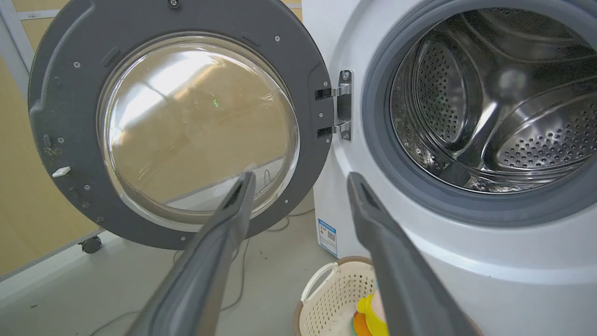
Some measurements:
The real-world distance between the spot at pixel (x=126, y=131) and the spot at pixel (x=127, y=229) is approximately 6.9 in.
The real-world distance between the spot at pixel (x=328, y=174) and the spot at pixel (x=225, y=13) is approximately 15.2 in.
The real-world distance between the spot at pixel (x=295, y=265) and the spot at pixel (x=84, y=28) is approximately 27.9 in.
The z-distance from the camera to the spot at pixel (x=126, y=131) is 12.5 in.
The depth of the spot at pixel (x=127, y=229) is 15.0 in.
